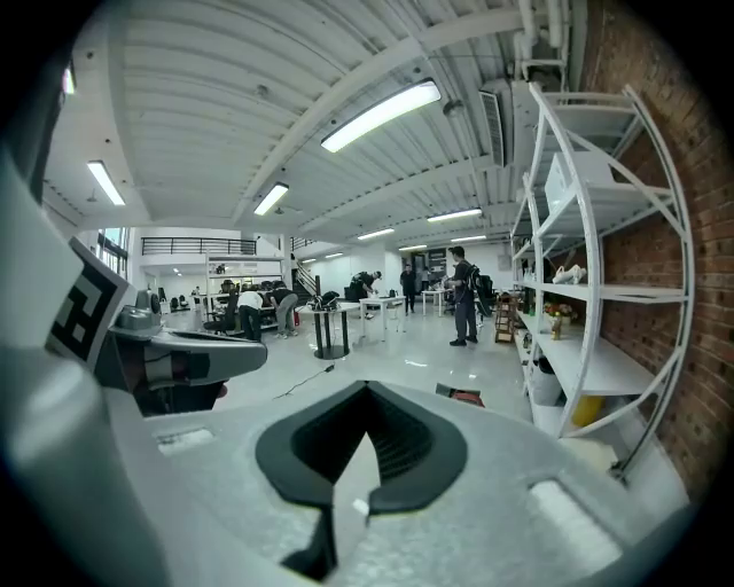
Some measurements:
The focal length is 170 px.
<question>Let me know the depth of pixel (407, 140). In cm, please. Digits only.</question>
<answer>177.8</answer>
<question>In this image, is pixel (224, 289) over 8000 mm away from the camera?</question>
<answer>no</answer>
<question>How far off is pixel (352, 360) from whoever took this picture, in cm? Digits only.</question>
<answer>231.9</answer>
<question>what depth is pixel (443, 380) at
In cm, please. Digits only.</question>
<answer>166.9</answer>
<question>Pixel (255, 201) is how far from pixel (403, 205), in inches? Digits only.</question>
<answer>127.0</answer>
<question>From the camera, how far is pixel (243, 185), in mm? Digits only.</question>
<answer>2281</answer>
